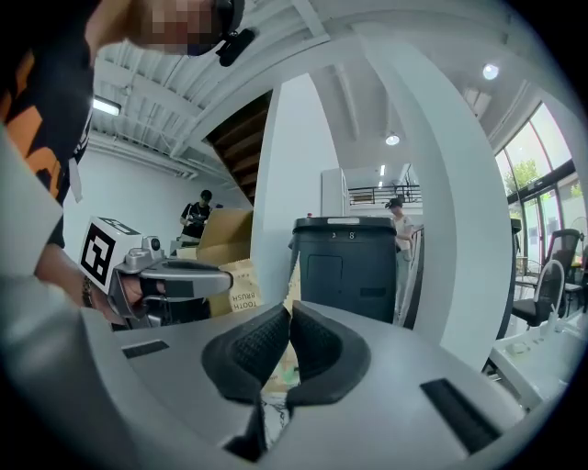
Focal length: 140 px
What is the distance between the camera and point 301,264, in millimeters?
About 659mm.
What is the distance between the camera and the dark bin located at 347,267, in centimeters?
About 58cm.
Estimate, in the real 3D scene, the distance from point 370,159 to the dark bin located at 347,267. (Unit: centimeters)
About 593cm.
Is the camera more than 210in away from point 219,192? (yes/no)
No.
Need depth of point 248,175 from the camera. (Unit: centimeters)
About 232cm.
